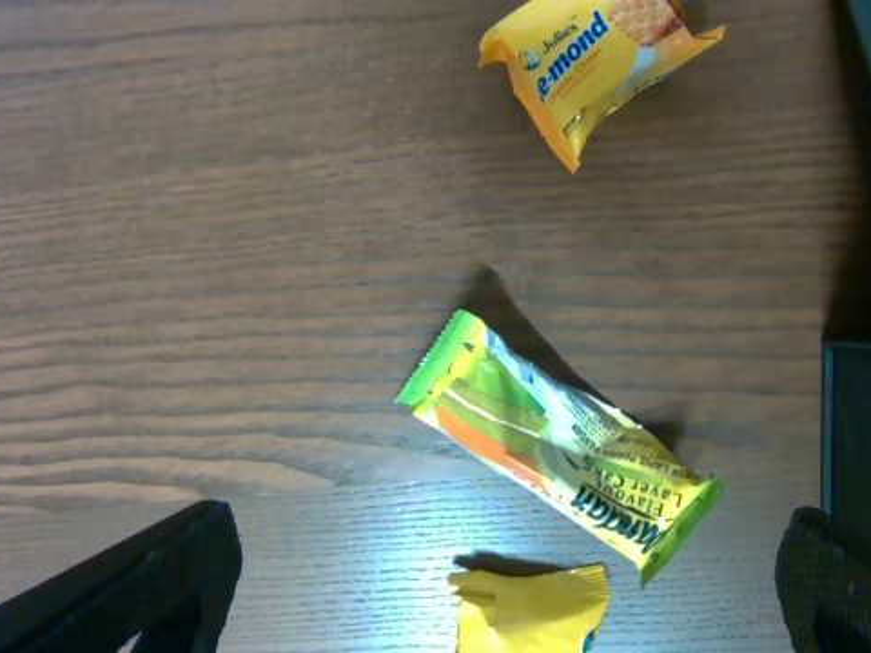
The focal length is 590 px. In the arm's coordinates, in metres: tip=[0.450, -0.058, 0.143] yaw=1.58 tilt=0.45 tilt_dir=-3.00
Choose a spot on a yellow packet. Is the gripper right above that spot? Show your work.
Yellow packet: pixel (525, 615)
Where the gripper would land: (521, 415)
Gap right in the picture ~ 0.002 m
Gap up in the picture ~ -0.079 m
Picture right, in the arm's axes = (cos(yaw), sin(yaw)) = (cos(1.58), sin(1.58)) = (-0.009, 1.000)
Picture up, in the arm's axes = (-sin(yaw), cos(yaw)) = (-1.000, -0.009)
Move = gap right * picture right + gap up * picture up = 0.002 * (-0.009, 1.000) + (-0.079) * (-1.000, -0.009) = (0.079, 0.003) m
Goal = tip + move = (0.450, -0.058) + (0.079, 0.003) = (0.529, -0.055) m
Distance to move = sqrt(0.079**2 + 0.003**2) = 0.079 m
Lined up (within 0.02 m)? 0.079 >= 0.02, so no
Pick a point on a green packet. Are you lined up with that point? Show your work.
Green packet: pixel (554, 438)
Where the gripper would land: (521, 415)
Gap right in the picture ~ 0.013 m
Gap up in the picture ~ -0.009 m
Picture right, in the arm's axes = (cos(yaw), sin(yaw)) = (cos(1.58), sin(1.58)) = (-0.009, 1.000)
Picture up, in the arm's axes = (-sin(yaw), cos(yaw)) = (-1.000, -0.009)
Move = gap right * picture right + gap up * picture up = 0.013 * (-0.009, 1.000) + (-0.009) * (-1.000, -0.009) = (0.009, 0.013) m
Goal = tip + move = (0.450, -0.058) + (0.009, 0.013) = (0.459, -0.045) m
Distance to move = sqrt(0.009**2 + 0.013**2) = 0.016 m
Lined up (within 0.02 m)? 0.016 < 0.02, so yes
